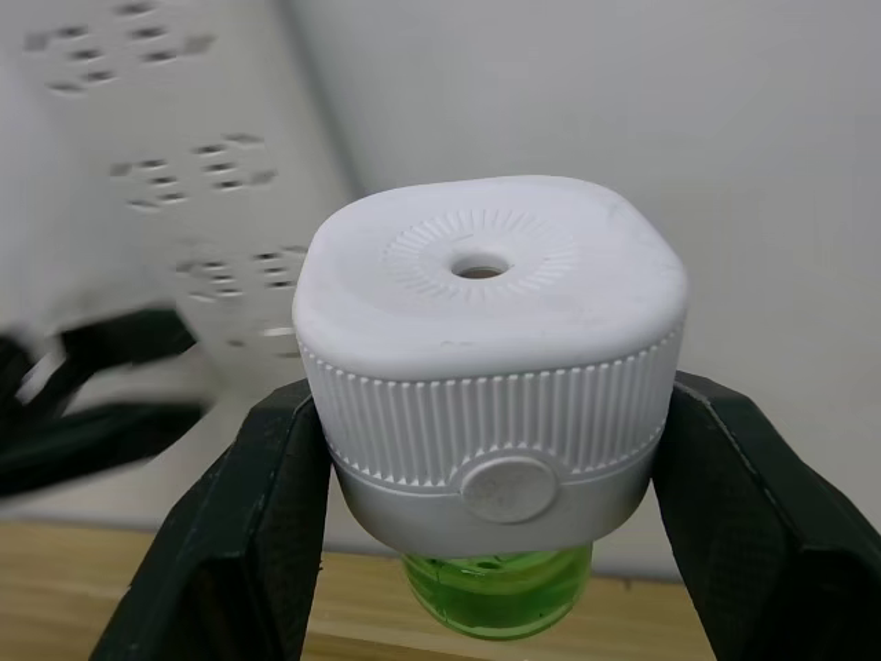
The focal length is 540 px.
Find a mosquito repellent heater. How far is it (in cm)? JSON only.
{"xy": [490, 364], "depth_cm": 6.5}
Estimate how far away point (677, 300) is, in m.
0.07
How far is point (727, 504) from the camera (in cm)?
6.7
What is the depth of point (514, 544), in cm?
8.0
